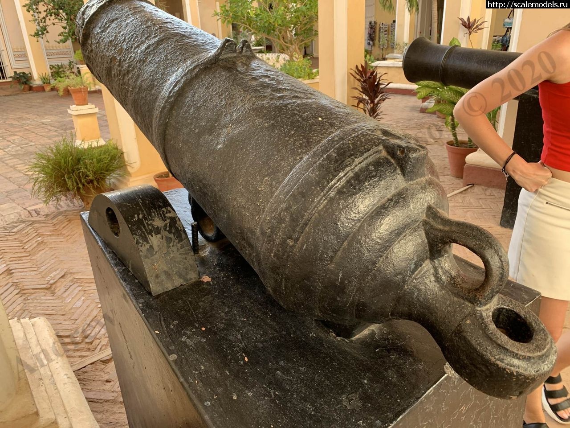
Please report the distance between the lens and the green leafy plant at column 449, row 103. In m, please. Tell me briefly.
Roughly 4.73 metres.
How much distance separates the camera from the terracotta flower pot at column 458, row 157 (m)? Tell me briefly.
4.73 metres, roughly.
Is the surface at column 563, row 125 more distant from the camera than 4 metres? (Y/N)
N
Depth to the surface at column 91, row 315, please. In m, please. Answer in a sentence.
Its depth is about 3.29 metres.
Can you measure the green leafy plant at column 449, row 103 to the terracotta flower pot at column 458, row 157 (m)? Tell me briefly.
Approximately 0.39 metres.
